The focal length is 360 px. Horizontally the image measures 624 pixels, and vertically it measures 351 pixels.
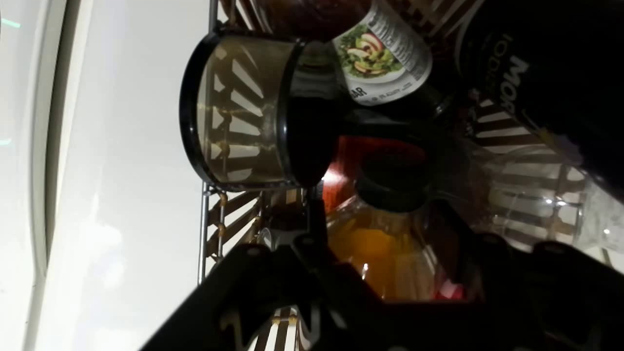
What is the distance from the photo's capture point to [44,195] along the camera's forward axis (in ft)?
0.914

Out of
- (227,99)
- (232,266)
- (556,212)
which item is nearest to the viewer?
(232,266)

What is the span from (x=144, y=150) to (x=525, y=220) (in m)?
0.282

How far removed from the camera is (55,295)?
0.277m

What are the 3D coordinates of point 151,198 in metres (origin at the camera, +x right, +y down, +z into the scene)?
(-0.126, 0.016, 0.277)

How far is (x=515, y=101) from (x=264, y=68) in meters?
0.138

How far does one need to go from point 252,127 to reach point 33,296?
0.258m

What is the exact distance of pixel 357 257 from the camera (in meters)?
0.160

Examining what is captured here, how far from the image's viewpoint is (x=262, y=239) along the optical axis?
9.70 inches

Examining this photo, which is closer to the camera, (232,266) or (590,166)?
(232,266)

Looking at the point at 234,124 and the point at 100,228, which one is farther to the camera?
the point at 100,228

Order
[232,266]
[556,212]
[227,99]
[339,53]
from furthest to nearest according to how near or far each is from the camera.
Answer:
[556,212]
[339,53]
[227,99]
[232,266]

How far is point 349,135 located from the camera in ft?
0.665

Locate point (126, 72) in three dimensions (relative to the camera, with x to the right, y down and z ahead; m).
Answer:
(-0.138, -0.077, 0.261)

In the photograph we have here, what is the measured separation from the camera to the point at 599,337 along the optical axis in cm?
10.1

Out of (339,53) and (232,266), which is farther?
(339,53)

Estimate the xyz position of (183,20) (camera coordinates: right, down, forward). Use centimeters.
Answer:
(-9.6, -11.5, 26.2)

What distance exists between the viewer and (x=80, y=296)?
0.279 metres

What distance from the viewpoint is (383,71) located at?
0.662 ft

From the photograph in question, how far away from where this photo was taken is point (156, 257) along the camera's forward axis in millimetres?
283

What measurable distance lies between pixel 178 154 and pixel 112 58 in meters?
0.081

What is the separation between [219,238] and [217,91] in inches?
3.56

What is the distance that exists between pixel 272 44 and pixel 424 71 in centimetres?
9.7
